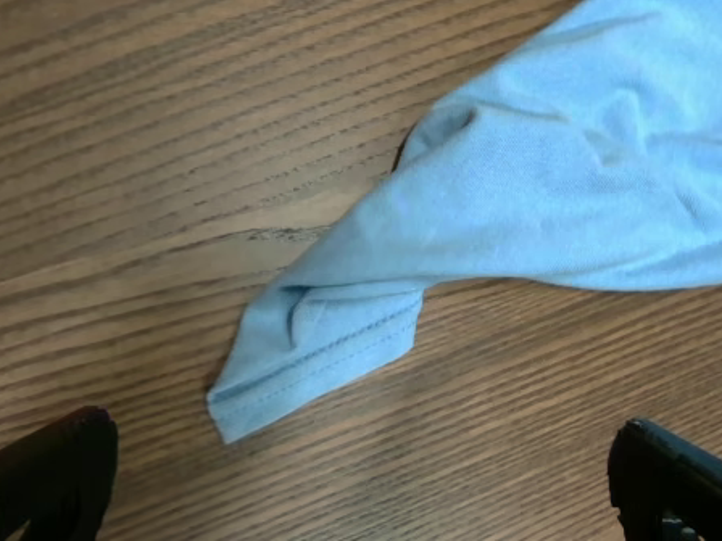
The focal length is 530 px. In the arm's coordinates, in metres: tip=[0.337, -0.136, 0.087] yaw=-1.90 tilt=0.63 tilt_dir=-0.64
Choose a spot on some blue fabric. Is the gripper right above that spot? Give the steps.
Blue fabric: pixel (647, 160)
Where the gripper would land: (307, 383)
Offset right in the image ≈ 0.145 m
Offset up in the image ≈ 0.094 m
Image right, in the arm's axes = (cos(yaw), sin(yaw)) = (cos(-1.90), sin(-1.90)) = (-0.323, -0.946)
Image up, in the arm's axes = (-sin(yaw), cos(yaw)) = (0.946, -0.323)
Move = offset right * image right + offset up * image up = 0.145 * (-0.323, -0.946) + 0.094 * (0.946, -0.323) = (0.042, -0.168) m
New position = tip + move = (0.337, -0.136) + (0.042, -0.168) = (0.379, -0.304) m
Length of the move = sqrt(0.042^2 + (-0.168)^2) = 0.173 m
Lined up (within 0.02 m)? 0.173 >= 0.02, so no
